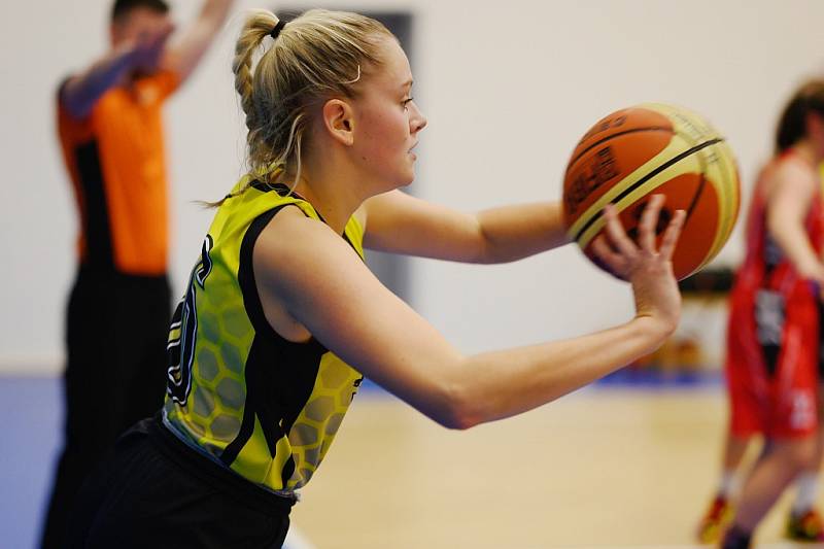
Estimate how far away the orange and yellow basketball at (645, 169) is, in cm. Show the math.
Endpoints: (562, 192), (741, 192)
Physical size ≈ 22.3 cm
Size in the image = 741 - 562 = 179 px
Focal length ≈ 4360 px
Depth = focal length * physical size / size in the image = 4360 * 22.3 / 179 = 543.2 cm
